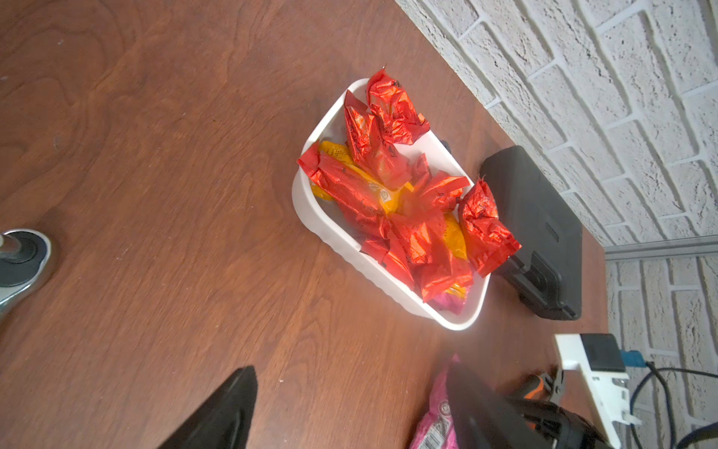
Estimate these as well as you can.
How much farther forward along the approach axis is the black hard case at pixel [536, 233] than the fingertips?
[A] 2.3 inches [B] 1.1 inches [C] 10.6 inches [D] 4.9 inches
=> [C] 10.6 inches
The white storage box at pixel [330, 229] within 2 inches of the fingers' ends?
[A] No [B] Yes
=> [A] No
How big is the sideways gap from the hand to the black hard case at pixel [536, 233], and which way?
[A] right 10.7 inches [B] left 10.7 inches
=> [A] right 10.7 inches
